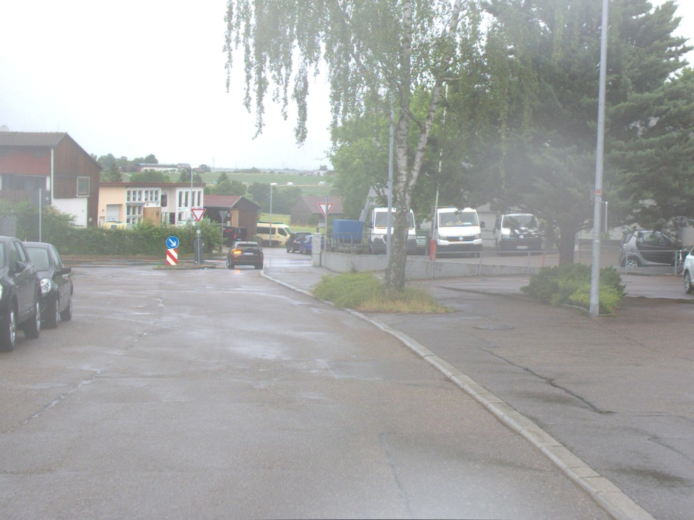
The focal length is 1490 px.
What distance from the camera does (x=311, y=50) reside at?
3192cm

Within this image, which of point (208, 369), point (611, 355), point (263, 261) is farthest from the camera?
point (263, 261)

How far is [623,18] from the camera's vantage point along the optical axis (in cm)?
3143

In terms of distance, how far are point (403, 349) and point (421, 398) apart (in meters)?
6.84

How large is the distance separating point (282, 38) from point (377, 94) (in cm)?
598

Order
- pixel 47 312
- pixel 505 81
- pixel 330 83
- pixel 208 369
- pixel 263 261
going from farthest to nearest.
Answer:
pixel 263 261
pixel 330 83
pixel 505 81
pixel 47 312
pixel 208 369

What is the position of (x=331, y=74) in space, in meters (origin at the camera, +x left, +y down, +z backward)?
(0.35, -4.08, -32.85)

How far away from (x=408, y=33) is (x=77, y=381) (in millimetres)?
15089

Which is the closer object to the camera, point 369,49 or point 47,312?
point 47,312

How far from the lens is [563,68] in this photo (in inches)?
1283

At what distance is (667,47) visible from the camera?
33.0 m

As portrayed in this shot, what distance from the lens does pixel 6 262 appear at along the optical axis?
22198 mm

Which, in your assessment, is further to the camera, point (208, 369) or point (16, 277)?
point (16, 277)

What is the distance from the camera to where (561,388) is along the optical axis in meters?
15.5

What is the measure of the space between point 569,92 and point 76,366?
18028mm

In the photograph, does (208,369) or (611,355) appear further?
(611,355)

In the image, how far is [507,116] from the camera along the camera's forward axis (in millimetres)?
33697

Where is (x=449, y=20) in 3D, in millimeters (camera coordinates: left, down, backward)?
(-2179, -5082, -31648)

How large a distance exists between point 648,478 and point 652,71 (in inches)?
957

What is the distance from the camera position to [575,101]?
3336 cm

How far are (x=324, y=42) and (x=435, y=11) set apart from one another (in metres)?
3.29

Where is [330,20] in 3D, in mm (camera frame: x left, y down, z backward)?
(338, -4838, -30129)

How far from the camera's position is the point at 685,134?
3372 cm
